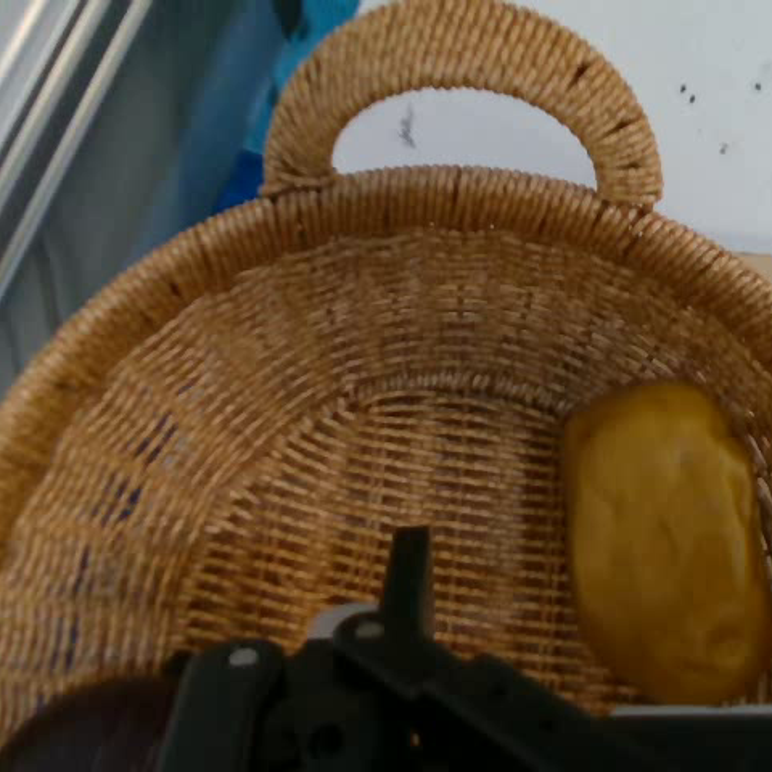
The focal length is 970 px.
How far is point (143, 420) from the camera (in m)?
0.304
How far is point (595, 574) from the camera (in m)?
0.267
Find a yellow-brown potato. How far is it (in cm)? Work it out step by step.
Pixel: (663, 539)
Edge pixels: (570, 562), (761, 531)
Size in pixels = √((761 − 570)² + (562 − 531)²) = 193 px
True size ≈ 5.2 cm
Depth = focal length × true size / size in pixels = 970 × 5.2 / 193 = 26.1 cm
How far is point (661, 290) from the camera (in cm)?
28.4
